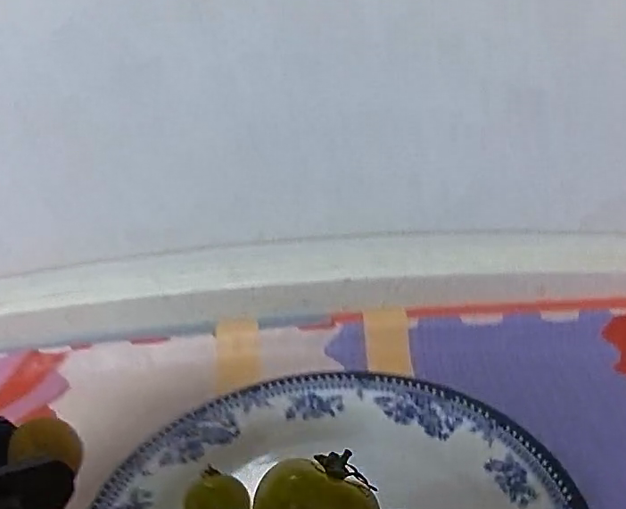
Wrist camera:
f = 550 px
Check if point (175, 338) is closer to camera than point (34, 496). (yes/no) No
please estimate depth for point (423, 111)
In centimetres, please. 28.3 centimeters
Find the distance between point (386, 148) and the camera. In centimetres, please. 29.3 centimeters
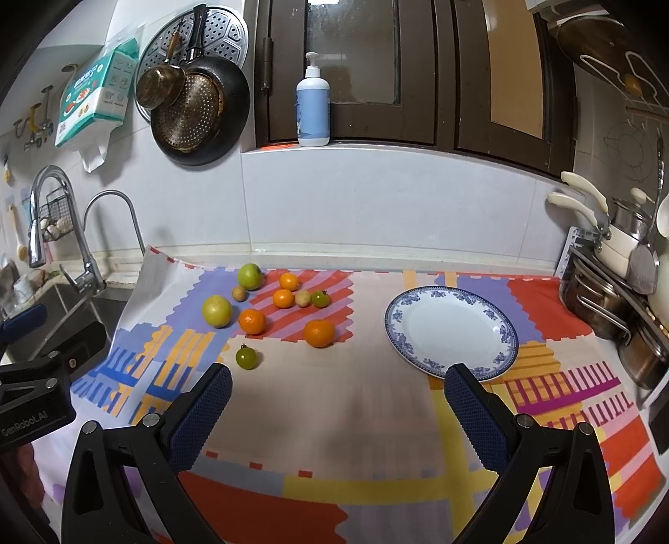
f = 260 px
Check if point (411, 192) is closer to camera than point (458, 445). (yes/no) No
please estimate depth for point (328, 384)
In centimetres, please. 29.0 centimeters
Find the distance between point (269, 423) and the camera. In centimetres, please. 24.1 centimeters
